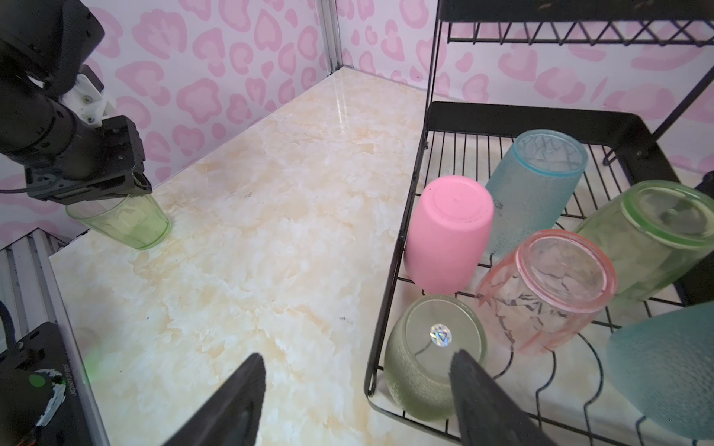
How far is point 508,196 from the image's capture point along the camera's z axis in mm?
238

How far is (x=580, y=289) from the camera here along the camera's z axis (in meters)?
0.178

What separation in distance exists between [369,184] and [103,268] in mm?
420

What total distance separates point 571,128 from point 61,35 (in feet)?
1.917

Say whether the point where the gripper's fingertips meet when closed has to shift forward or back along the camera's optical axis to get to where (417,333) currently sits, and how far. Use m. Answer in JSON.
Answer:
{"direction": "forward", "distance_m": 0.068}

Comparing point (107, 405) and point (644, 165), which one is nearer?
point (107, 405)

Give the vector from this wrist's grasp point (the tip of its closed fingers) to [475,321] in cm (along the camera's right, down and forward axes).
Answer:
(7.9, 0.9, 6.8)

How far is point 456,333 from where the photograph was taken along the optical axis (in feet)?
0.525

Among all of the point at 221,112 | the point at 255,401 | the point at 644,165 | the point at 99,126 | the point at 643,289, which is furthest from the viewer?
the point at 221,112

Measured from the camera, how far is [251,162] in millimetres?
484

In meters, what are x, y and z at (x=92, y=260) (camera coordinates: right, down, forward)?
(-0.402, 0.052, 0.383)

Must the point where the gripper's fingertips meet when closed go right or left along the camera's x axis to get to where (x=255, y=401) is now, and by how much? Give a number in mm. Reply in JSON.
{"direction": "left", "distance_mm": 35}

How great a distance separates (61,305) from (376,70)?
742 mm

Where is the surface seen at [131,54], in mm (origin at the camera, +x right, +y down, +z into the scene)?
(-387, -275, 432)

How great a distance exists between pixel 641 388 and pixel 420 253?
7.56 inches

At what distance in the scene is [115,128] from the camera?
10.63 inches

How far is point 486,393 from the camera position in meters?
0.071

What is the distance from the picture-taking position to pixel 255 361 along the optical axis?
88 mm

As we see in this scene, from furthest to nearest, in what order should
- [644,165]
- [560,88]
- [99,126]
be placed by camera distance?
[560,88]
[644,165]
[99,126]

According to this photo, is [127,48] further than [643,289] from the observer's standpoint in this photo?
Yes

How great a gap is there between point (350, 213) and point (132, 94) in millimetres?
455

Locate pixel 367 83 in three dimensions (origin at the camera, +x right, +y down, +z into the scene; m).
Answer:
(0.032, -0.323, 0.617)

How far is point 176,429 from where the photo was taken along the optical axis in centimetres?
25.0

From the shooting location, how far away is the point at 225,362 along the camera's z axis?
0.281 meters

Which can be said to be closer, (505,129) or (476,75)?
(505,129)

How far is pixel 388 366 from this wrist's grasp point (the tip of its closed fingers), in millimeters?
116

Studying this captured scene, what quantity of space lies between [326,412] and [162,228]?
13.86 inches
